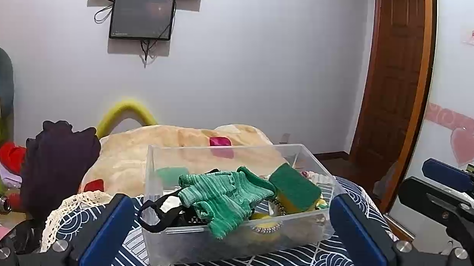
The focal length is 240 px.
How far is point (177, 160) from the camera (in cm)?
35.3
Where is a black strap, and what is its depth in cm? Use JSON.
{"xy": [151, 215], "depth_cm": 21.7}
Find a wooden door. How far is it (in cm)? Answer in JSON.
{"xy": [394, 65], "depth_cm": 175.9}
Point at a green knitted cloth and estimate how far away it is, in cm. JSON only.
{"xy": [224, 198], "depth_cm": 22.6}
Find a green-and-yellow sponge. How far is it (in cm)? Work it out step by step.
Position in the image: (294, 188)
Endpoints: (282, 204), (304, 176)
Span in the image = sqrt((304 - 282)^2 + (204 - 176)^2) = 36 px
Actual span ≈ 4.3 cm
Depth = focal length * actual span / span in the image = 240 * 4.3 / 36 = 28.7 cm
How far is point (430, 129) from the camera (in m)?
1.014
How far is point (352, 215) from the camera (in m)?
0.088
